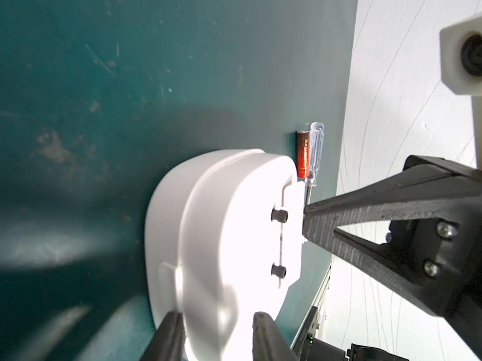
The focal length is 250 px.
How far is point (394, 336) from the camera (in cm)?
62.3
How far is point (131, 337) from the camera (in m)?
0.101
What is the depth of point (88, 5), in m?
0.072
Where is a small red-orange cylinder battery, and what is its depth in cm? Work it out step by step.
Position in the image: (302, 135)
Endpoints: (302, 131), (302, 177)
Span in pixels = 177 - 131 = 46 px
Physical span ~ 4.7 cm
Distance from the camera = focal length * physical span / span in pixels = 250 * 4.7 / 46 = 25.5 cm
